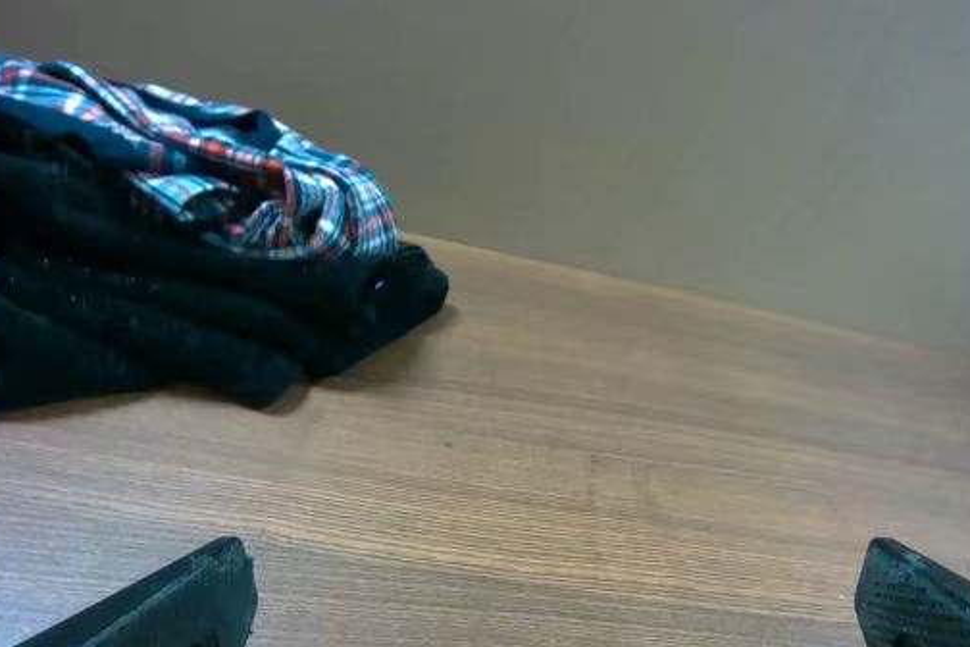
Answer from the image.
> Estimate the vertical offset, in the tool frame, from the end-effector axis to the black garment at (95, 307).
down 4.8 cm
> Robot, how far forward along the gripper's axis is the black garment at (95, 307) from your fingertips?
around 22.1 cm
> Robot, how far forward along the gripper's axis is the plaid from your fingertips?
around 28.0 cm
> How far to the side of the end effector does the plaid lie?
left 15.1 cm
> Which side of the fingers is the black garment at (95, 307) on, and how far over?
left 23.7 cm
